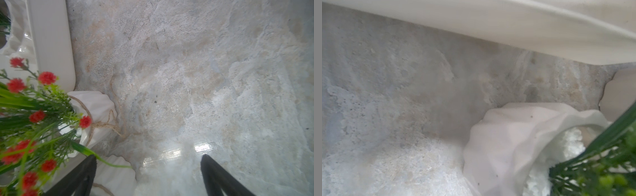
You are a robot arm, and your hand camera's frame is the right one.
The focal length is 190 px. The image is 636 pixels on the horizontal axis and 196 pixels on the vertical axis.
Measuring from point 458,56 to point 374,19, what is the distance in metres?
0.064

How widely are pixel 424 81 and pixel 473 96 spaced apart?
41 mm

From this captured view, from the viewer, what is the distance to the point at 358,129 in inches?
5.24

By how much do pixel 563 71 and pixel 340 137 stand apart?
0.195 metres

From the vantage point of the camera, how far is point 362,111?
13.4 centimetres

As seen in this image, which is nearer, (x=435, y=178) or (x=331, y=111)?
(x=331, y=111)

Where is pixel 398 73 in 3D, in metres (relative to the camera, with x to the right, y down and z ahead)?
(-0.060, -0.016, 0.142)

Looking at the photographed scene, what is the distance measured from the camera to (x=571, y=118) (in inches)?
3.63

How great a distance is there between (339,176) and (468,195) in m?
0.098

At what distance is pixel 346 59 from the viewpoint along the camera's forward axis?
13.2 cm

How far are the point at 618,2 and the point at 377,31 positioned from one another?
0.763 ft

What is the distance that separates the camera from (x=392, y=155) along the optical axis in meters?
0.140

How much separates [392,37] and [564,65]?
0.508ft

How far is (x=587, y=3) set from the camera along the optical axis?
0.191m

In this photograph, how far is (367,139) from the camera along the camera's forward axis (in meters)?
0.135

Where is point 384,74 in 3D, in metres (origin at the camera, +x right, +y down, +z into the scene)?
(-0.070, -0.016, 0.139)

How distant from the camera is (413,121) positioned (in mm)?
145

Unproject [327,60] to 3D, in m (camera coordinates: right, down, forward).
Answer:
(-0.104, -0.024, 0.128)

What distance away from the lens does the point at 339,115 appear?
130mm

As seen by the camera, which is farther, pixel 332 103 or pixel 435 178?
pixel 435 178
